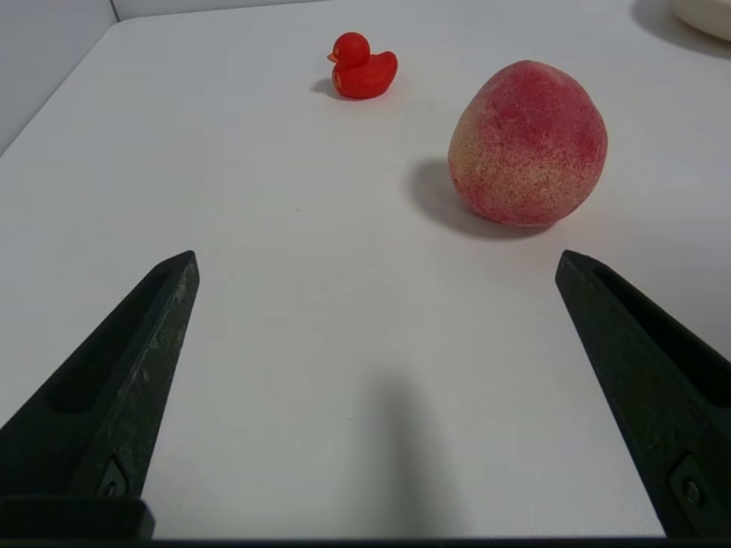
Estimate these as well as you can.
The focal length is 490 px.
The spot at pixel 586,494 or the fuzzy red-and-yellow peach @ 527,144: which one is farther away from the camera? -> The fuzzy red-and-yellow peach @ 527,144
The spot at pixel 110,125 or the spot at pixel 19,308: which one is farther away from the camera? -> The spot at pixel 110,125
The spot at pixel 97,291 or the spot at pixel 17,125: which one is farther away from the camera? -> The spot at pixel 17,125
